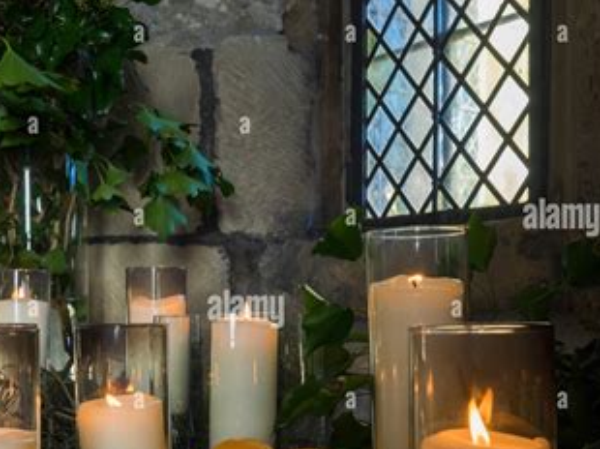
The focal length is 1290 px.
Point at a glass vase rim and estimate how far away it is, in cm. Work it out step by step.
Position in the image: (484, 328)
Edge pixels: (409, 329), (554, 328)
Apparent span = √((554 − 409)² + (329 − 328)²) = 145 px
Real span ≈ 8.7 cm
Distance = focal length × real span ÷ apparent span = 1290 × 8.7 ÷ 145 = 77.4 cm
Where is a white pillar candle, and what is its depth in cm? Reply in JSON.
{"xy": [395, 366], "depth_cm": 94.9}
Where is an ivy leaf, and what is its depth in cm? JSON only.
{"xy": [16, 74], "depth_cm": 136.1}
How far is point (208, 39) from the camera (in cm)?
179.6
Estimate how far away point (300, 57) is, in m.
1.818
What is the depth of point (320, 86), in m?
1.840
